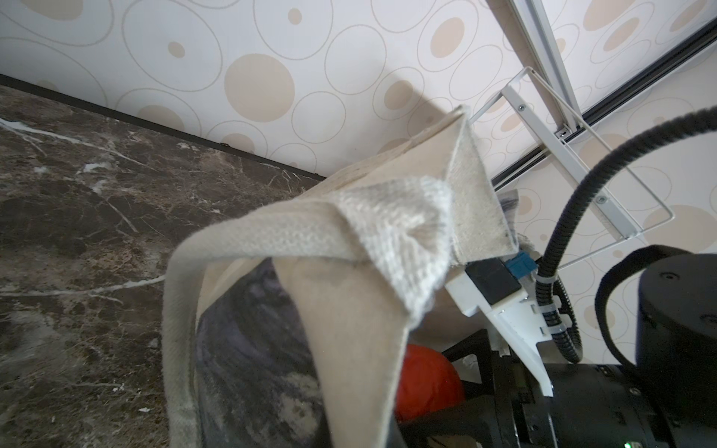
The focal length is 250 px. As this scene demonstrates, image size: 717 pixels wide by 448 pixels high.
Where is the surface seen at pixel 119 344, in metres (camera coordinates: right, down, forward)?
(-0.209, 0.100, 0.223)

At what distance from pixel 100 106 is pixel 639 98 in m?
1.106

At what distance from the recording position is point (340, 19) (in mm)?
352

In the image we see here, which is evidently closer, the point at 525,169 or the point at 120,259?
the point at 120,259

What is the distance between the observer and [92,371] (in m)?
0.205

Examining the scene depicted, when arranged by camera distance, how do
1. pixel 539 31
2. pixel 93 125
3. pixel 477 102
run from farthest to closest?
1. pixel 477 102
2. pixel 539 31
3. pixel 93 125

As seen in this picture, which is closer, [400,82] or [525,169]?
[400,82]

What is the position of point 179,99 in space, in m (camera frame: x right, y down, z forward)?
(-0.258, -0.171, 0.367)

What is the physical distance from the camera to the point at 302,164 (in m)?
0.541

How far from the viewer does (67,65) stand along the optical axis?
0.299m

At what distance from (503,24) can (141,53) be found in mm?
541

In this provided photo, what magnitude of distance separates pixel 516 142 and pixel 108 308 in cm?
89.0

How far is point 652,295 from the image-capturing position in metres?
0.124

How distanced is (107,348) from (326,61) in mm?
417

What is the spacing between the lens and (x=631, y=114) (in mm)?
638

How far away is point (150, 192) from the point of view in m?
0.305

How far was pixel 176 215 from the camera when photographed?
310 mm
